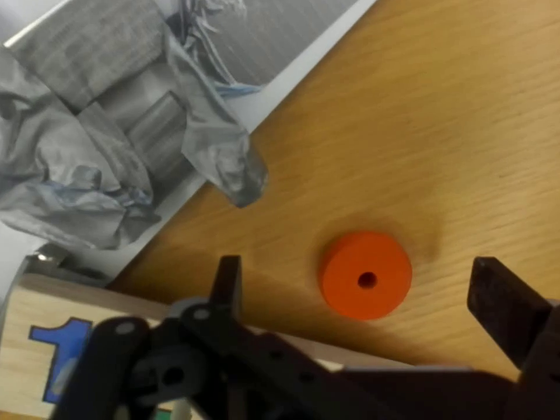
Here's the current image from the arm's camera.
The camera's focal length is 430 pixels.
What is the Euclidean distance between the wooden number strip at pixel (27, 350) and the spot at pixel (224, 276)? A rough figure will do.
80mm
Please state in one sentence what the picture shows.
The picture shows a black gripper above a wooden surface that holds a round orange piece, a wooden item marked with a numeral, and an object covered in crumpled silver-grey material.
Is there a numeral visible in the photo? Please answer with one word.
Yes
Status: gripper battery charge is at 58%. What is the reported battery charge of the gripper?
The reported battery charge of the gripper is 58%.
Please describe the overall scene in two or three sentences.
A round orange object with a hole in its centre rests on a wooden surface, between the dark fingers of a gripper. At the upper left is a pale, box-like object partly covered with crumpled silver-grey material. Along the lower edge, a light wooden piece bearing a blue numeral 1 is partly hidden by the gripper.
